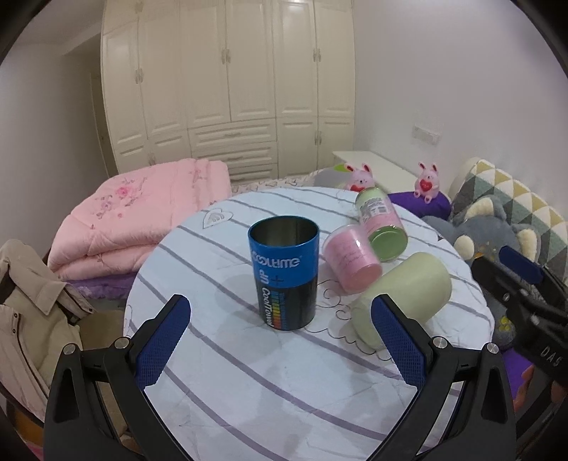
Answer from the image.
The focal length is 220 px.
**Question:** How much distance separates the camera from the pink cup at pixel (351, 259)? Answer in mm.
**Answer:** The camera is 242 millimetres from the pink cup at pixel (351, 259).

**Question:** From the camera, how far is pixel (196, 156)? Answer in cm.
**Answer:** Looks like 179.1 centimetres.

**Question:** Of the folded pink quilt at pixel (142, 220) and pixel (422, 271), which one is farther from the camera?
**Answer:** That would be the folded pink quilt at pixel (142, 220).

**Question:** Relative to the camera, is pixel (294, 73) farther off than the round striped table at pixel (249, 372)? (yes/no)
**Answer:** yes

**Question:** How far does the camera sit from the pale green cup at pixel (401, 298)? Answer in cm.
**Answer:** Its depth is about 17.3 centimetres.

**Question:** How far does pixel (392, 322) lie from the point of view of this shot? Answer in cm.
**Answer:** Its depth is about 8.3 centimetres.

